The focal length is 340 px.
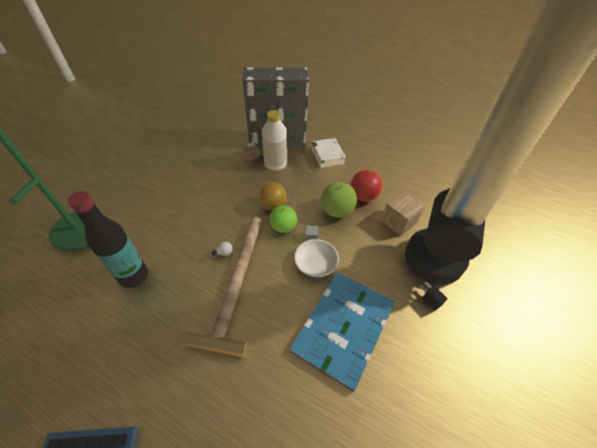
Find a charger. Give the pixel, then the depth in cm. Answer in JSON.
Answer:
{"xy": [433, 297], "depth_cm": 64.1}

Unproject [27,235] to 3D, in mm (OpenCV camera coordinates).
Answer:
(-603, 26, 747)

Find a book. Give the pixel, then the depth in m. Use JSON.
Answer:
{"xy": [343, 330], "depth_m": 0.614}

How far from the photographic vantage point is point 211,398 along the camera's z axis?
554mm

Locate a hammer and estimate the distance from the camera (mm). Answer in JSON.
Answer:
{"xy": [228, 305], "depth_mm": 629}

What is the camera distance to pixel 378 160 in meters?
0.936

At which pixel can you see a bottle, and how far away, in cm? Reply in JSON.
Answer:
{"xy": [274, 142], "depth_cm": 82.6}

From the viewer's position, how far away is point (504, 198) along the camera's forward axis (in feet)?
2.806

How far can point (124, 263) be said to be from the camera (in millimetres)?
616

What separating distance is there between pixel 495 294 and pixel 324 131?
626 millimetres

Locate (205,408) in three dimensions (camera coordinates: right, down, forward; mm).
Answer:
(-150, 298, 544)

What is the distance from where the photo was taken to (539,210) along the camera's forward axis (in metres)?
0.832

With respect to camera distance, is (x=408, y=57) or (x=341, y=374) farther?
(x=408, y=57)

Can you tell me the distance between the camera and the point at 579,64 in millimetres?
366

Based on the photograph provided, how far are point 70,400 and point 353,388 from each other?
0.461 meters

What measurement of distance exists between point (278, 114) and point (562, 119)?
948 mm

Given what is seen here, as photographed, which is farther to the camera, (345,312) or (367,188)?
(367,188)

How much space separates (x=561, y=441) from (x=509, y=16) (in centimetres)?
182.5

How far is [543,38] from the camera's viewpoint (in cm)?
36.5

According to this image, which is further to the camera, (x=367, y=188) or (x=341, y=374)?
(x=367, y=188)

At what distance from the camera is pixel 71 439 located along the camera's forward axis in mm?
499
